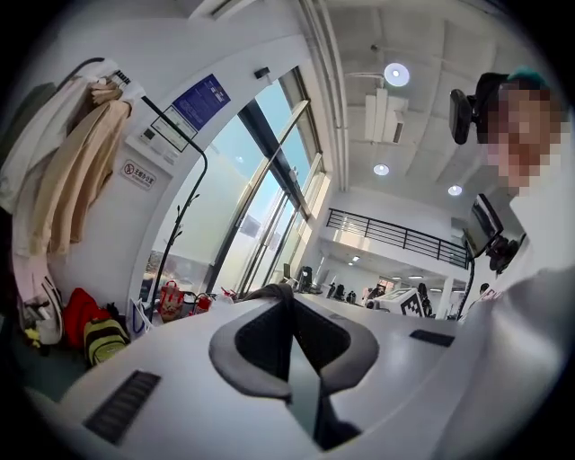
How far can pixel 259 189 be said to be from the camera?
7.030ft

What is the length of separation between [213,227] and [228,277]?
913 millimetres

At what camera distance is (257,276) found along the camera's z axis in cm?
273.6

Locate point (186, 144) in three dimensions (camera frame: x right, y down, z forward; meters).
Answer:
(-0.756, -0.640, 0.773)

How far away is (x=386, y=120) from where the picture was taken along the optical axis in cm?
254.5

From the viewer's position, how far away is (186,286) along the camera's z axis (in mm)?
1458

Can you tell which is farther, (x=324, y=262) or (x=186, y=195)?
(x=324, y=262)

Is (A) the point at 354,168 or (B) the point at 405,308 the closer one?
(B) the point at 405,308

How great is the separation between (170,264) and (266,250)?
175.6 centimetres

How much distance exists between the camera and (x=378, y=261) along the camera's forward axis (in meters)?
4.762

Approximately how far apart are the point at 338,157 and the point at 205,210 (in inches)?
172.80

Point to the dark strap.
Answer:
(273, 294)

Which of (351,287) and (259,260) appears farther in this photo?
(351,287)

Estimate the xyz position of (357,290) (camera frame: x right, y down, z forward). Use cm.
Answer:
(302.6, 266.7, 529.6)

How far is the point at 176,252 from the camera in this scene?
48.95 inches

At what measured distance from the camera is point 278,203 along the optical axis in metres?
2.678

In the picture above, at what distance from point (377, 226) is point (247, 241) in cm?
469.3

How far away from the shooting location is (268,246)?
2.735 metres
